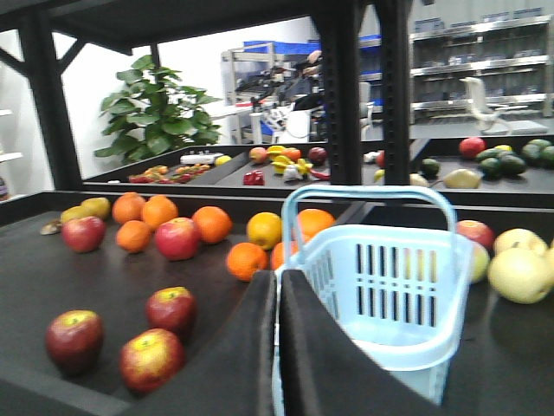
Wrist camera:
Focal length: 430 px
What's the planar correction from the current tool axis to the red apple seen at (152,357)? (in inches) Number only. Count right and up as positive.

-5.4, -11.0

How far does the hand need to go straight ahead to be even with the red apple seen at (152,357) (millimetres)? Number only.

295

